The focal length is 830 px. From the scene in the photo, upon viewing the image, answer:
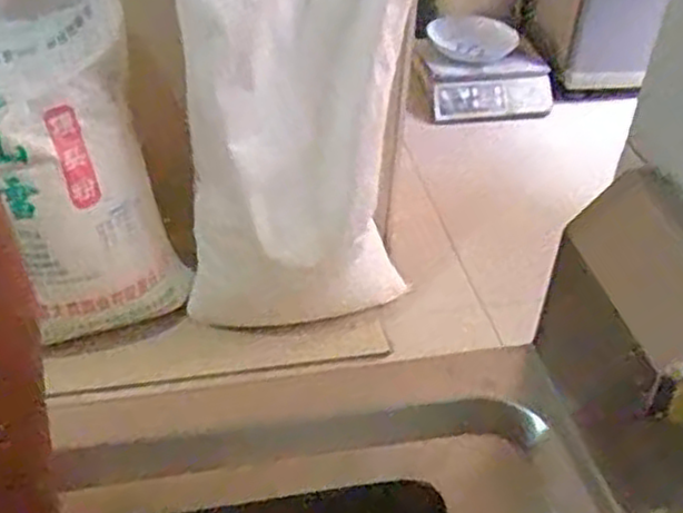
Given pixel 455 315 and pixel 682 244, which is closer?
pixel 682 244

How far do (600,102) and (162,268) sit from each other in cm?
120.0

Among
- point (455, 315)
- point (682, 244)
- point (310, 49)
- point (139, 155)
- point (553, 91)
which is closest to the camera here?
point (682, 244)

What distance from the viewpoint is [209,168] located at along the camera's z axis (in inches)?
59.36

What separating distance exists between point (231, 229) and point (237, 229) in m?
0.017

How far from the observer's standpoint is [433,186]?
215.6cm

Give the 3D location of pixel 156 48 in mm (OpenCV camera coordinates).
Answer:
(-326, -365, 1476)

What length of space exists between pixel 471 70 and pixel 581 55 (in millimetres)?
284

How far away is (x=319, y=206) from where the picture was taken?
142.0 centimetres

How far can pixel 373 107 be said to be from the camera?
1.388 m

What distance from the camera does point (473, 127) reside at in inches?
87.31

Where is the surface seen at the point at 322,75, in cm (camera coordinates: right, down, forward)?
(-3.2, -29.5, 136.7)

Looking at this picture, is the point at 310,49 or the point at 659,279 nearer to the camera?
the point at 659,279

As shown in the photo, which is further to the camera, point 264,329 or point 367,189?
point 264,329

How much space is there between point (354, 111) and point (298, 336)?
45.9 centimetres

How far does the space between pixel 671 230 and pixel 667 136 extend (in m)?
0.051

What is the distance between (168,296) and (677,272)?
4.179 feet

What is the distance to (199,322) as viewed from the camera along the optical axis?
5.283 ft

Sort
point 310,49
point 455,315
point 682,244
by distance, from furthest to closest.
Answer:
point 455,315, point 310,49, point 682,244

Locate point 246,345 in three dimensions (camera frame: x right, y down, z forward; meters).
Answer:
(-0.184, 0.173, 1.595)

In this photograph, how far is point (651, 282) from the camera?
483 millimetres

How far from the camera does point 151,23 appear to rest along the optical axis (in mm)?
1482

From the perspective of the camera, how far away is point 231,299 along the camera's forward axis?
1.593 meters
